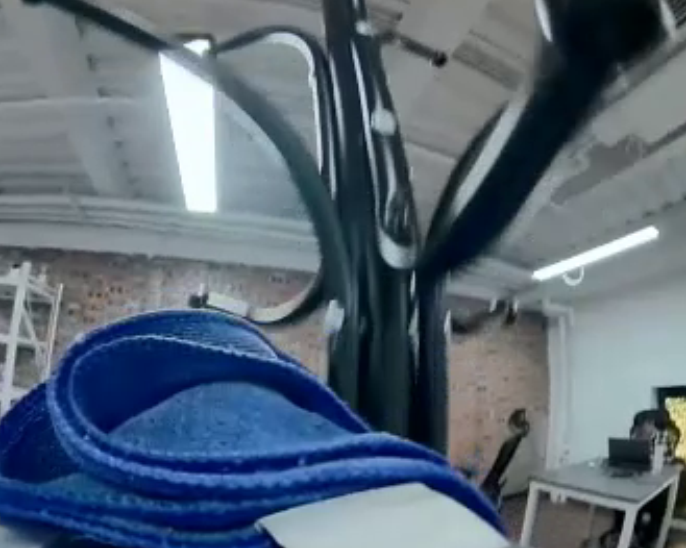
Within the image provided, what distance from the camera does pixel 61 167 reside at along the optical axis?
1.814 m

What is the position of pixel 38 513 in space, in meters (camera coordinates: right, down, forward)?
(-0.074, 0.061, 0.040)

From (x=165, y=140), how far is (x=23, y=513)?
232.6 centimetres

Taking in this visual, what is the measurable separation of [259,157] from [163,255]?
1098 millimetres

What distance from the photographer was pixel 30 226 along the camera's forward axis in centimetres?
186.8

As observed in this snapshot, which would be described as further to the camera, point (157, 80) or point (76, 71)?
point (157, 80)

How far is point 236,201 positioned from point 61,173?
1.530 m

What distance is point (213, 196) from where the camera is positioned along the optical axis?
5.501 ft

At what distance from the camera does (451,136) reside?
208.8 cm

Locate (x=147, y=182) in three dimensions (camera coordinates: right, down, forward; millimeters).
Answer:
(-1513, -814, 2208)

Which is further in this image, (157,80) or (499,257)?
(499,257)

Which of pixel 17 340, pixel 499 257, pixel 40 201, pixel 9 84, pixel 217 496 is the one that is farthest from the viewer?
pixel 499 257

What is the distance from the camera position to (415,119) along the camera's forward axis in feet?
6.418

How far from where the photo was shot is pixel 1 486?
0.037 meters

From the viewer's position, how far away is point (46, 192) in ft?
6.582

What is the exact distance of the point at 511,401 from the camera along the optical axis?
10.632 ft

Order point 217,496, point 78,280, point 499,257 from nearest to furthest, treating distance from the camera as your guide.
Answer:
point 217,496 → point 78,280 → point 499,257

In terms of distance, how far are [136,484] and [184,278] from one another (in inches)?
101.65

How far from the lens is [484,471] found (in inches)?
112.16

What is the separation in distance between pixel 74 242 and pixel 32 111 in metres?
1.143

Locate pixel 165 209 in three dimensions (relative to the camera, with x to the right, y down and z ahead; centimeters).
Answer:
(-121.5, -50.8, 200.4)

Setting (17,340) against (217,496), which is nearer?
(217,496)

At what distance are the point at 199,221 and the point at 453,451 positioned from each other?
3.022 meters
